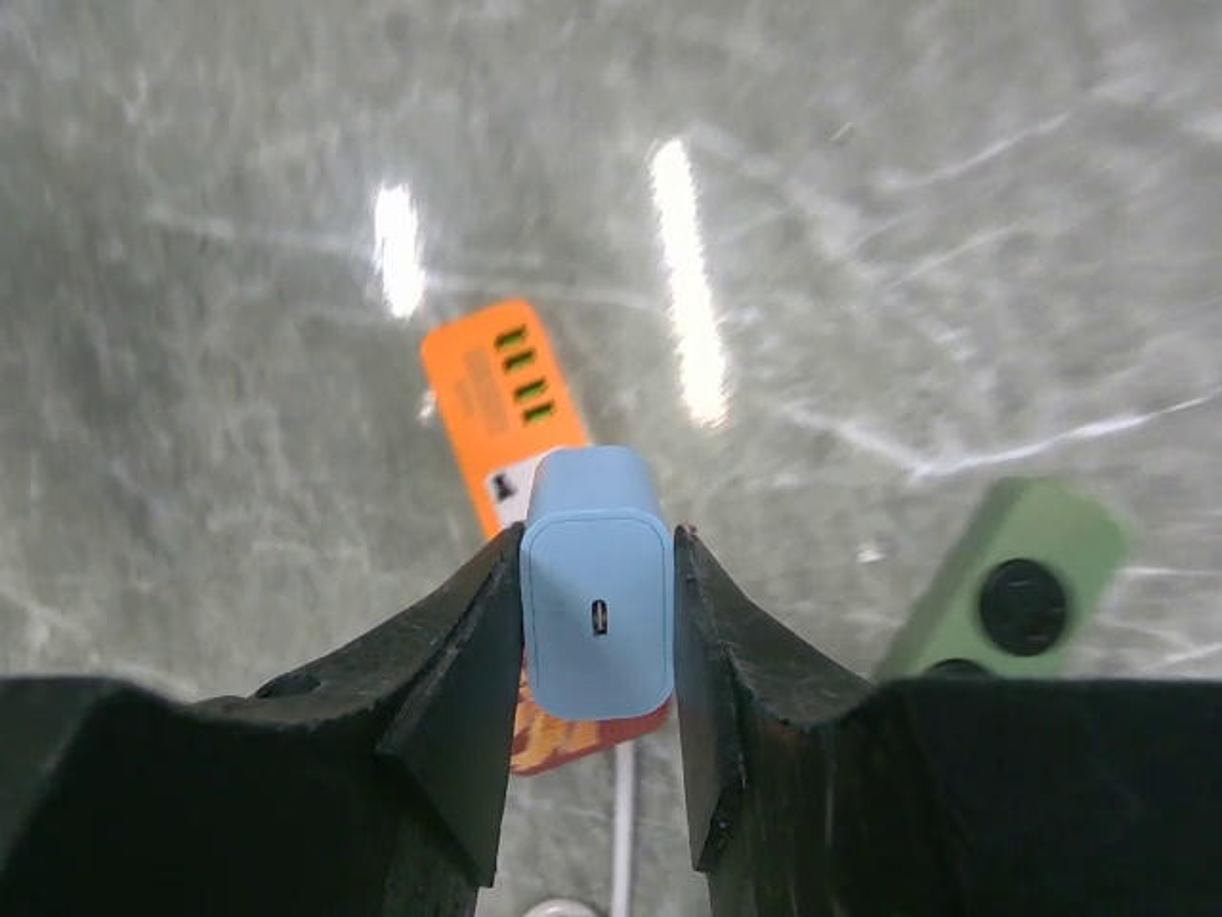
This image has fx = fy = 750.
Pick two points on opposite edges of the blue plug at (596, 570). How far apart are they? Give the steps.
Physical size ~ 5.7 cm
Endpoints: (596, 447), (596, 719)
Apparent size = 719 - 447 = 272 px
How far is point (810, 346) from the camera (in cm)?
31.8
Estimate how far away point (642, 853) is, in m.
0.313
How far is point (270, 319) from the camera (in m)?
0.330
